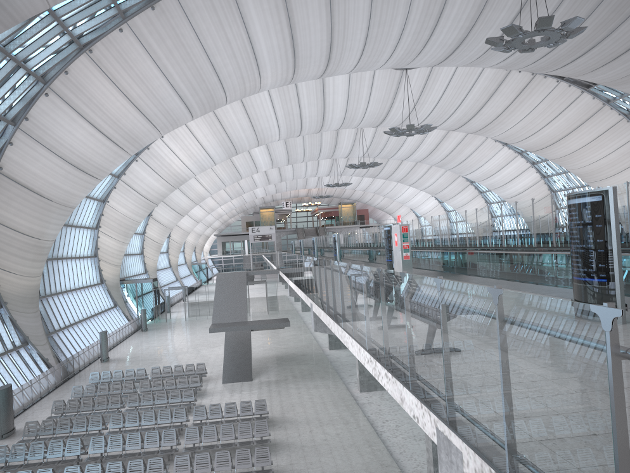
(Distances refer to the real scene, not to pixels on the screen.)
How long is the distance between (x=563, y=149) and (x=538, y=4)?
85.0 ft

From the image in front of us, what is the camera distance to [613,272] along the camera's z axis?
25.3 feet

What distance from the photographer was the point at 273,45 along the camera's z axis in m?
27.9

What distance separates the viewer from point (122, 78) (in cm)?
2573

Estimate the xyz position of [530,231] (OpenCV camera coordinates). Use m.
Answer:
(5.91, -0.15, 15.42)

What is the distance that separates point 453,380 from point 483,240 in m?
15.5

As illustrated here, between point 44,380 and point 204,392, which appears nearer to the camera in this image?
point 204,392

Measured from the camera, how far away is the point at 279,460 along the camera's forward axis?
16.7m

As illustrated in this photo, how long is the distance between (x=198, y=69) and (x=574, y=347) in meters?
27.3

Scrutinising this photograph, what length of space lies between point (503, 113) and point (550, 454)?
49.6 meters

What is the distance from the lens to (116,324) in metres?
44.9

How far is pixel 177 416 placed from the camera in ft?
64.7

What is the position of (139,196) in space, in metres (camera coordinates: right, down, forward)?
(-14.29, -3.27, 45.71)

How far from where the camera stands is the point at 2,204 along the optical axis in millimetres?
26475

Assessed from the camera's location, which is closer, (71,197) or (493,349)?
(493,349)

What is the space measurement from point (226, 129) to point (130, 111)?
57.3ft

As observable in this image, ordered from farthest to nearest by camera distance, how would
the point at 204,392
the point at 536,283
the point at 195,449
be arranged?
the point at 204,392
the point at 195,449
the point at 536,283

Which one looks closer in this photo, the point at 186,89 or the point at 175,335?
the point at 186,89

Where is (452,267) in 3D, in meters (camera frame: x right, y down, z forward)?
(4.24, 0.95, 17.29)

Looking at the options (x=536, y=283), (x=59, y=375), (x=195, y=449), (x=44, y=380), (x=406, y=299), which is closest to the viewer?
(x=406, y=299)

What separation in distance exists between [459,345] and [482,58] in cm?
3377

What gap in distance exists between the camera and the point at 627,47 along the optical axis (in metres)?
31.4

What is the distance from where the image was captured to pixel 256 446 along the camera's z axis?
1801 cm
